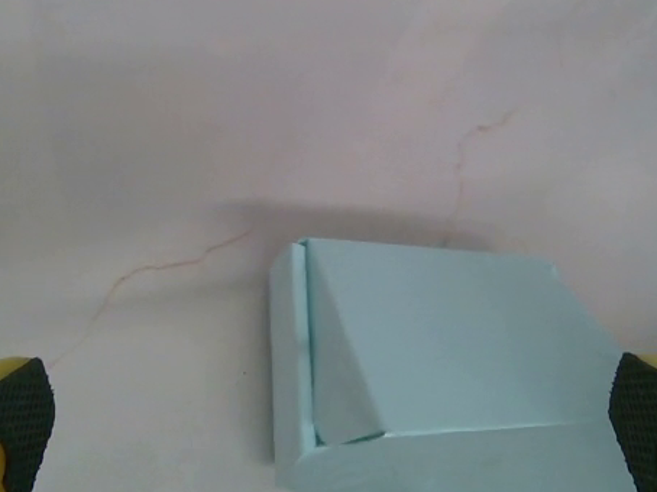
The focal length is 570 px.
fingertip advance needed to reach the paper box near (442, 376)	0.093m
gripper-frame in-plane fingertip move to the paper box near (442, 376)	Right by 0.044m and down by 0.092m
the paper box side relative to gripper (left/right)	Right
